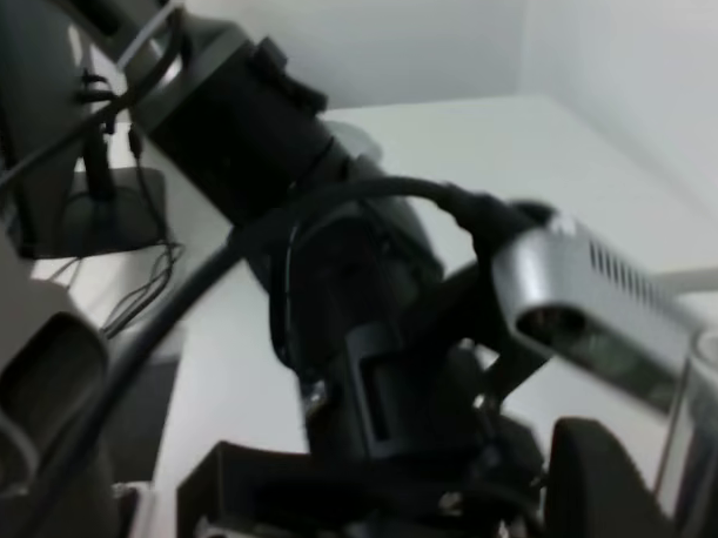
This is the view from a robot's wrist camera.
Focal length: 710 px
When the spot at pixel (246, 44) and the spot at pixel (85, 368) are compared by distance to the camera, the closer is the spot at pixel (246, 44).
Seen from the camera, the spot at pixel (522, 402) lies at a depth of 591 mm.
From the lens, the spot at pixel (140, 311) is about 683 mm away.
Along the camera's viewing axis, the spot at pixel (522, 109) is 1178 mm out.
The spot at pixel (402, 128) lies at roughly 1120 mm from the camera.
